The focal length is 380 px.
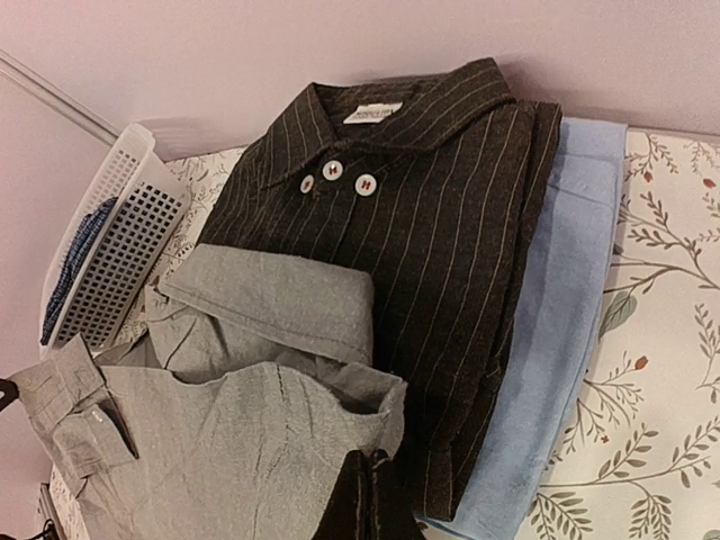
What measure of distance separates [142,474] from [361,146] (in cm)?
29.5

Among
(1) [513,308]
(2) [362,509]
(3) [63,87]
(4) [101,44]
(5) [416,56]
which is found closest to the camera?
(2) [362,509]

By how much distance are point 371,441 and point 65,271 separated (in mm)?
464

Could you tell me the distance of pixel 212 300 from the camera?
0.19m

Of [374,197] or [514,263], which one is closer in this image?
[514,263]

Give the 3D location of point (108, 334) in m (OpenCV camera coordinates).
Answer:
(-0.368, 0.097, 0.467)

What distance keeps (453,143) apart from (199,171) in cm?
46.2

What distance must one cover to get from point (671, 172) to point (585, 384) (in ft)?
0.48

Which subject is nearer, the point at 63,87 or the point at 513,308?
the point at 513,308

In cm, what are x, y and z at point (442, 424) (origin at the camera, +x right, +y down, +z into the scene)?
(3.1, 6.0, 13.7)

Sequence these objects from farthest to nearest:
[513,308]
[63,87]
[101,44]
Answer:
[63,87] > [101,44] > [513,308]

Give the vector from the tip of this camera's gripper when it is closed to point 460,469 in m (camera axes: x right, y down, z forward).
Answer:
(0.041, 0.034, 0.051)

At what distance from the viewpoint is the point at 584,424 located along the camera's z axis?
168mm

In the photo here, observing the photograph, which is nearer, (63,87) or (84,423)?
(84,423)

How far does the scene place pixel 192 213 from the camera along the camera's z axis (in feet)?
1.59

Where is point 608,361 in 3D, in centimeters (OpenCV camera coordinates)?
(13.3, 5.1, 17.4)

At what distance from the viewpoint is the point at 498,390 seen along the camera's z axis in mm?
160

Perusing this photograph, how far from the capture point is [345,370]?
0.443ft

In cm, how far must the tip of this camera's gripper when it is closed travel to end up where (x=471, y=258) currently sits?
9.2

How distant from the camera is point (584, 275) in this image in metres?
0.16

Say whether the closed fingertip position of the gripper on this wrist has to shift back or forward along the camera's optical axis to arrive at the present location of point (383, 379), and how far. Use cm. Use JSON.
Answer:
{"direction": "forward", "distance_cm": 3.3}

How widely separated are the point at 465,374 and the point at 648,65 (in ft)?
0.71

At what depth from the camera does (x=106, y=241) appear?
0.40m

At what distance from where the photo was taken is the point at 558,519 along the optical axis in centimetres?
15.3

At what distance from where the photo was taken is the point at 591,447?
0.16 m

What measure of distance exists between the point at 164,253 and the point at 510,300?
1.570ft

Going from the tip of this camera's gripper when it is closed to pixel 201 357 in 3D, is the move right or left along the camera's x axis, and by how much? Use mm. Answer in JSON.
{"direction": "left", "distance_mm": 93}
